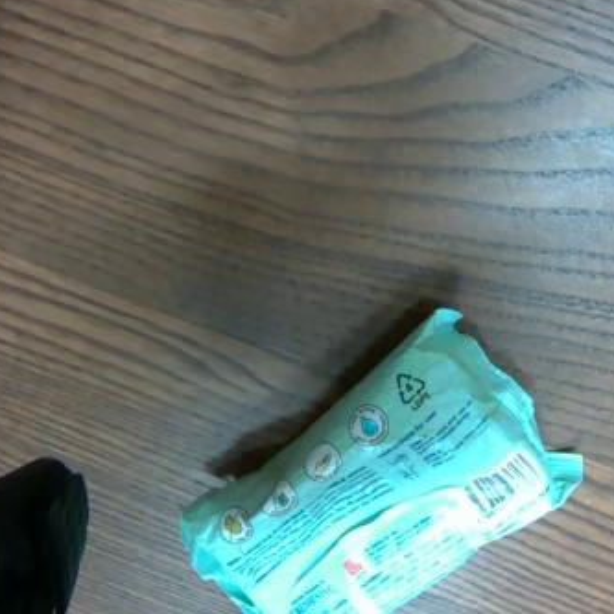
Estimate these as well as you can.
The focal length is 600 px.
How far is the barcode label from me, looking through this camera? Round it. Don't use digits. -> Twenty centimetres.
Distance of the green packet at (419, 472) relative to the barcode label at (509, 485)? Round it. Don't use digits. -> Three centimetres.
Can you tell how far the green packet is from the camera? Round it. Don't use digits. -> Nineteen centimetres.
